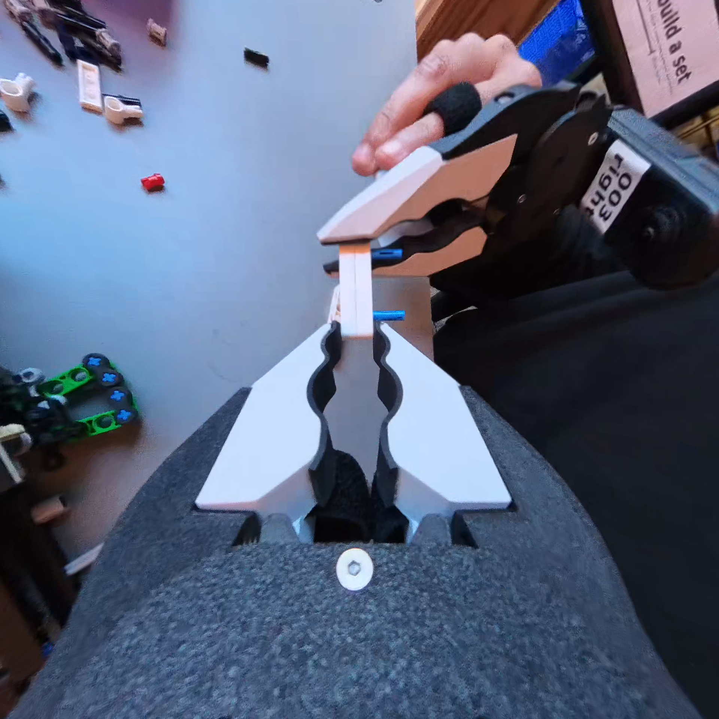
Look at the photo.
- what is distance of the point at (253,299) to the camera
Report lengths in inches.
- 7.0 in
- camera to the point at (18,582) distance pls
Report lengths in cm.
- 10.1 cm
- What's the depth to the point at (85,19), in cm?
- 15.3 cm
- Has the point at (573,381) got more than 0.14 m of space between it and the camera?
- Yes
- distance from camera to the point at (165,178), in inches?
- 6.5 in
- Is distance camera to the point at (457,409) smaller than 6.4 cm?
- No
